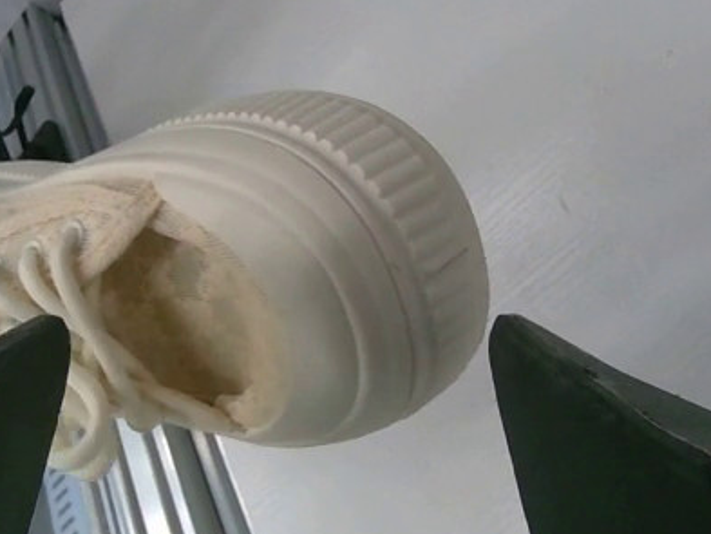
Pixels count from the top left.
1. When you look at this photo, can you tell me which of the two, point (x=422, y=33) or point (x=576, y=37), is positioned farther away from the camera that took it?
Point (x=422, y=33)
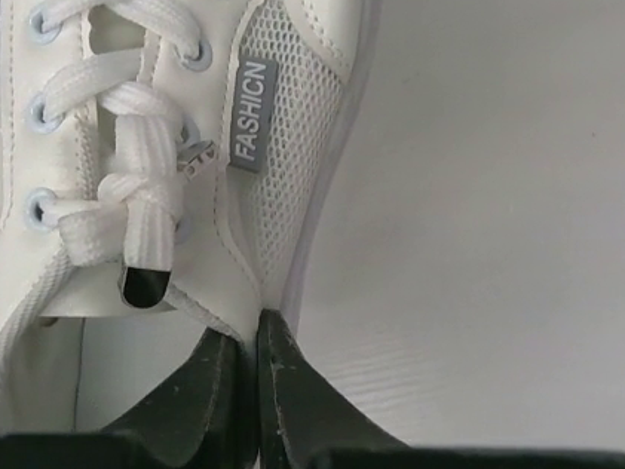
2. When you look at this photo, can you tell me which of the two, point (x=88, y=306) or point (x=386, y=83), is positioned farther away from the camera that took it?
Point (x=386, y=83)
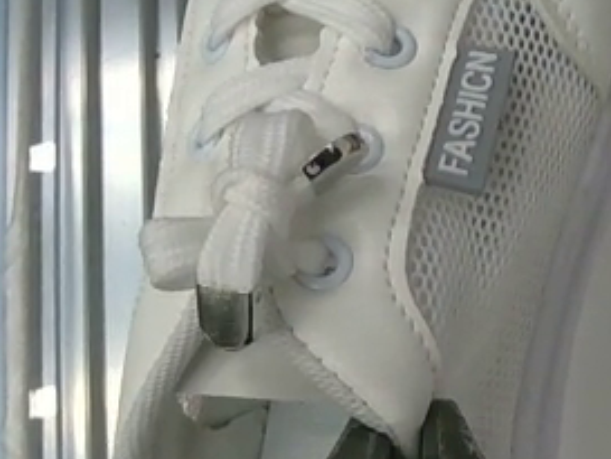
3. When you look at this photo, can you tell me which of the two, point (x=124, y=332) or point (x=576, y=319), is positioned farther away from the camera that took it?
Point (x=124, y=332)
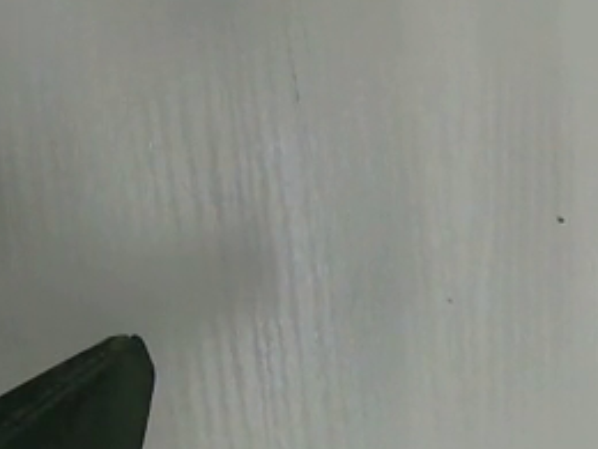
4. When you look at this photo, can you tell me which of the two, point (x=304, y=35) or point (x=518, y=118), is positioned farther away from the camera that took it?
Point (x=518, y=118)
